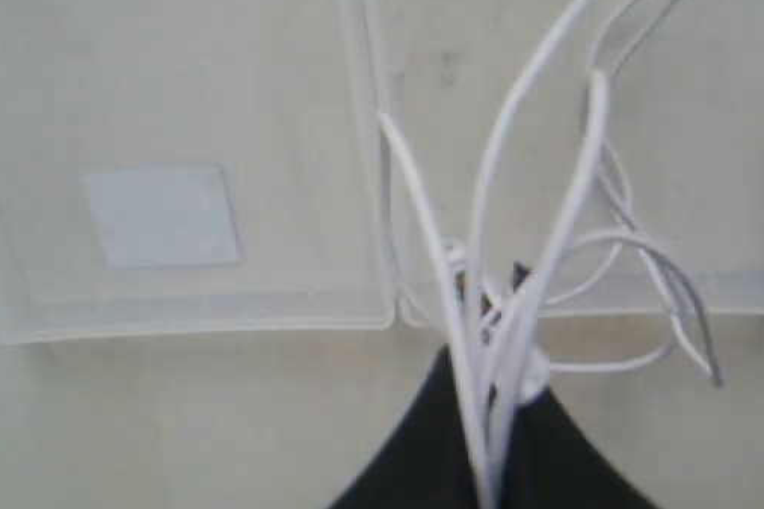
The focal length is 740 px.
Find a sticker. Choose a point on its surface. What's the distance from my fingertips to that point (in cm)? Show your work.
Where the fingertips would meet: at (484, 398), depth ≈ 12.0 cm
Sticker: at (162, 218), depth ≈ 17.2 cm
Forward = object depth - fingertip depth = 17.2 - 12.0 = 5.2 cm
Right of the fingertips ≈ -7.3 cm
Down from the fingertips ≈ -2.8 cm
Total distance = sqrt(forward^2 + right^2 + down^2) = sqrt(5.2^2 + (-7.3)^2 + (-2.8)^2) = 9.4 cm
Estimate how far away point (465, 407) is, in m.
0.094
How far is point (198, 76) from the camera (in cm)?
15.8
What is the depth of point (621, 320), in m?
0.183
